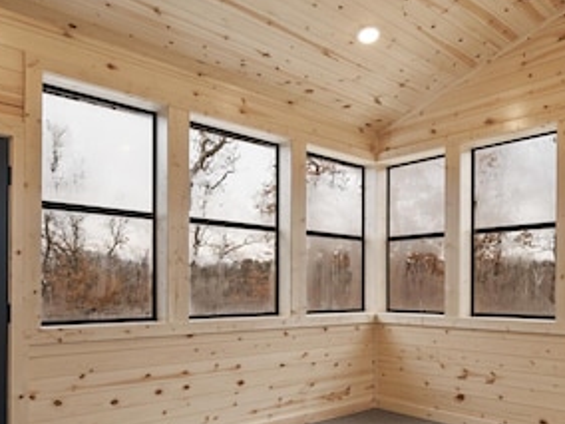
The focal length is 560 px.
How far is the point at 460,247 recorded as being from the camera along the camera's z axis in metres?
4.76

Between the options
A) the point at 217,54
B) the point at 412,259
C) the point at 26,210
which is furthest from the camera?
the point at 412,259

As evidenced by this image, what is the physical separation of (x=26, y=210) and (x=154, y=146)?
41.5 inches

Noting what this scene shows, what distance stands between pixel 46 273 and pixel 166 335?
0.84 m

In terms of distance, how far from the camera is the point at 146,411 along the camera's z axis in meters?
3.96

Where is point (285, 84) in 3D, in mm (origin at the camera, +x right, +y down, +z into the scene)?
(65, -998, 4806)

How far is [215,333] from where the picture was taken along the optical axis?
4.37 m

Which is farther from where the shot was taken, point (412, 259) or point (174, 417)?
point (412, 259)

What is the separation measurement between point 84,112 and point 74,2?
0.69 m

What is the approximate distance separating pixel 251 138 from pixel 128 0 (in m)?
1.47

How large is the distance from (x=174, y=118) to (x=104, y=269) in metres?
1.18

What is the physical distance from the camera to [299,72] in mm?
4680

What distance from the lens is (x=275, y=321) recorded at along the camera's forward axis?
469cm

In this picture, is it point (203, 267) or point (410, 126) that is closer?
point (203, 267)

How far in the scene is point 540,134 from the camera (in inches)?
173

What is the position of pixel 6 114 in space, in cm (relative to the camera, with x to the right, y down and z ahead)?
(-153, -52, 370)

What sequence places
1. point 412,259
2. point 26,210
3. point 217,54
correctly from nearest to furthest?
point 26,210, point 217,54, point 412,259

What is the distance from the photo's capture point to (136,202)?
427 cm

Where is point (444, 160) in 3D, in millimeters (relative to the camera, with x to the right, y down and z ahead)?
(1492, -464, 5078)

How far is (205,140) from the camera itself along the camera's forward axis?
4688 millimetres

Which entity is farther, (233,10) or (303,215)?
(303,215)

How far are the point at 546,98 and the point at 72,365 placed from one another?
385cm

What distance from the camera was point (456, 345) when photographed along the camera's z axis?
4632 millimetres
